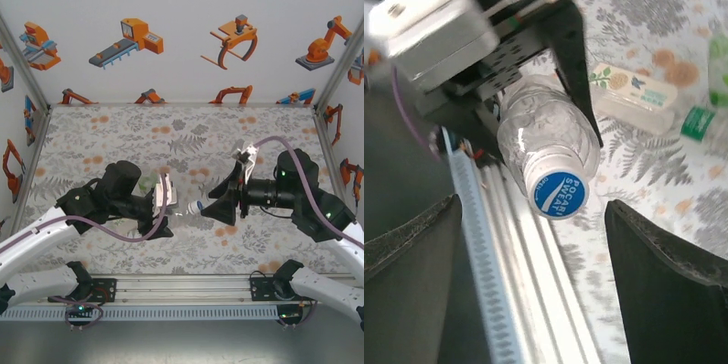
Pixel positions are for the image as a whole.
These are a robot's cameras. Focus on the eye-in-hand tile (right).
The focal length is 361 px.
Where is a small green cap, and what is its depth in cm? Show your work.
Pixel: (697, 121)
Endpoints: (689, 137), (704, 107)
Apparent size = sqrt((704 - 689)**2 + (137 - 107)**2) = 34 px
True size ~ 3.9 cm
Depth = focal length * true size / apparent size = 361 * 3.9 / 34 = 41.4 cm
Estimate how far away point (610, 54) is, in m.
0.578
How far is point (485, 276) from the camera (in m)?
0.510
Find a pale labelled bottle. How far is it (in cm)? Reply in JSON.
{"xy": [635, 97], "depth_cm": 45.6}
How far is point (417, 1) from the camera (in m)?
0.145
